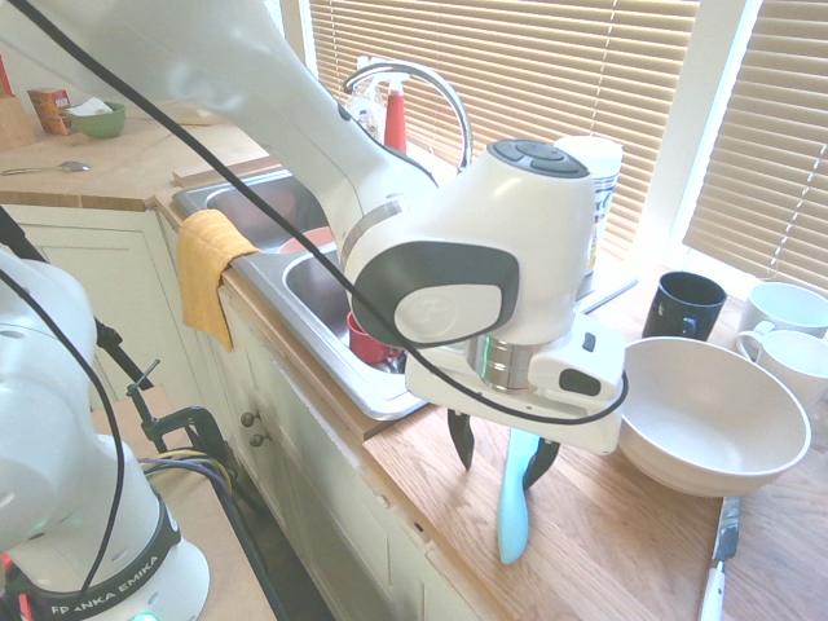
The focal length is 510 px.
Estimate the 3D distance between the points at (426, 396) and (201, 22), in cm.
35.7
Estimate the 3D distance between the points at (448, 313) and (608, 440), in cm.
20.2
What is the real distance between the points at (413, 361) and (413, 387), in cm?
3.4
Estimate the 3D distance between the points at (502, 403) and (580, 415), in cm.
6.6
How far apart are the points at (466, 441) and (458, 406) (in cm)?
5.6
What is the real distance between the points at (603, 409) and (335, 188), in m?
0.269
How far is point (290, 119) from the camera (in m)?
0.346
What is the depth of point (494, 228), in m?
0.317
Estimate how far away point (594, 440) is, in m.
0.433
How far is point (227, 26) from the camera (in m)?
0.234
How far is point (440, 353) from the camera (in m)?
0.451
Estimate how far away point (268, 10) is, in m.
0.281
